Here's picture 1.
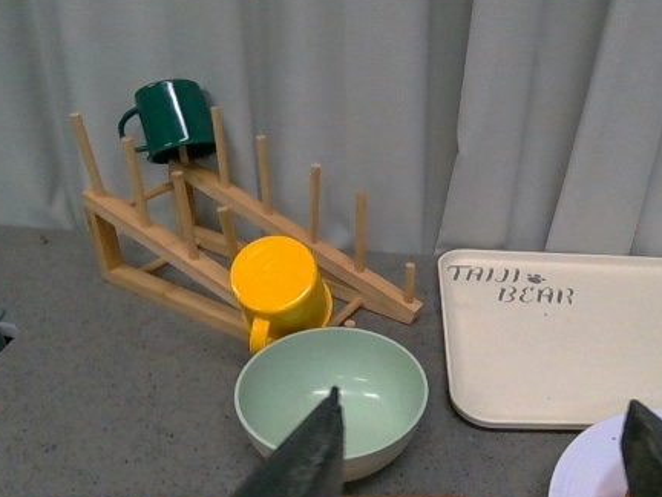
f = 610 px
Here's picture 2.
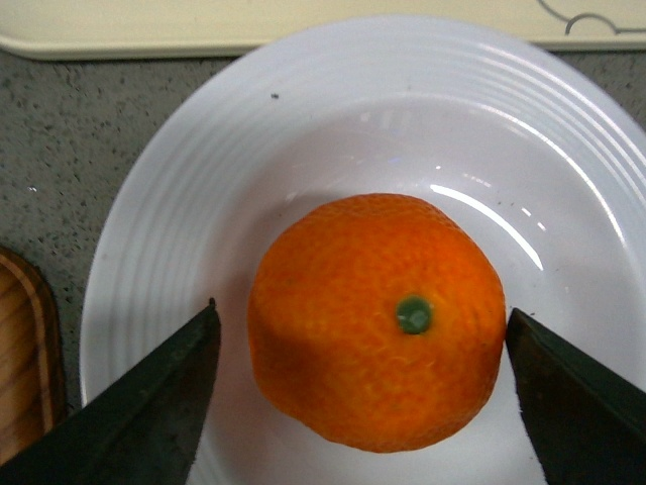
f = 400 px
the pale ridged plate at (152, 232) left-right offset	Left: 6.0 centimeters.
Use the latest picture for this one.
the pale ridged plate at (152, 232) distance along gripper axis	2.6 centimeters.
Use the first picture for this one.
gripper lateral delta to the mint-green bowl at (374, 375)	Left: 4.5 centimeters.
